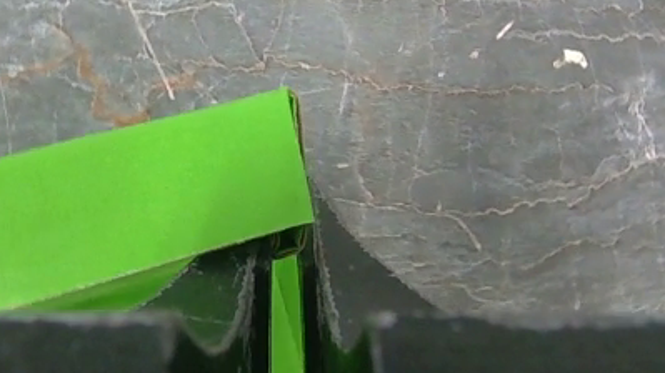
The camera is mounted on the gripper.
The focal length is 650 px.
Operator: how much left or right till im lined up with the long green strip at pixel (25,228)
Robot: left by 3.8 cm
